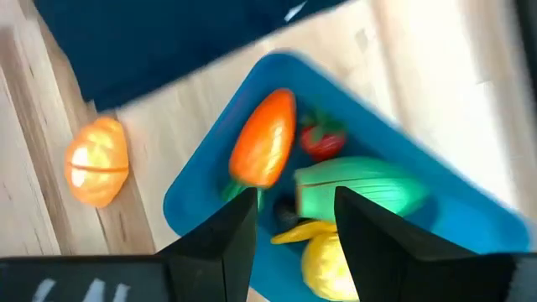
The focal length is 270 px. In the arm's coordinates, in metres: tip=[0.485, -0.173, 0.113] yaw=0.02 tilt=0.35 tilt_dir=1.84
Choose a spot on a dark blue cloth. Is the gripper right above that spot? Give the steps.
Dark blue cloth: at (135, 43)
Spot straight below the gripper: (299, 176)
Offset right in the picture ≈ -0.128 m
Offset up in the picture ≈ 0.101 m
Picture right, in the arm's axes = (cos(yaw), sin(yaw)) = (cos(0.02), sin(0.02)) = (1.000, 0.020)
Picture up, in the arm's axes = (-sin(yaw), cos(yaw)) = (-0.020, 1.000)
Move = offset right × picture right + offset up × picture up = -0.128 × (1.000, 0.020) + 0.101 × (-0.020, 1.000) = (-0.130, 0.098) m
New position = tip + move = (0.485, -0.173) + (-0.130, 0.098) = (0.355, -0.075) m
Length of the move = √((-0.130)² + 0.098²) = 0.163 m
Lined up (within 0.02 m)? 0.163 ≥ 0.02, so no
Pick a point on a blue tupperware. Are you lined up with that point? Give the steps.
Blue tupperware: at (459, 214)
Spot straight below the gripper: (299, 176)
Offset right in the picture ≈ 0.117 m
Offset up in the picture ≈ -0.029 m
Picture right, in the arm's axes = (cos(yaw), sin(yaw)) = (cos(0.02), sin(0.02)) = (1.000, 0.020)
Picture up, in the arm's axes = (-sin(yaw), cos(yaw)) = (-0.020, 1.000)
Move = offset right × picture right + offset up × picture up = 0.117 × (1.000, 0.020) + (-0.029) × (-0.020, 1.000) = (0.118, -0.027) m
New position = tip + move = (0.485, -0.173) + (0.118, -0.027) = (0.603, -0.200) m
Length of the move = √(0.118² + (-0.027)²) = 0.121 m
Lined up (within 0.02 m)? 0.121 ≥ 0.02, so no
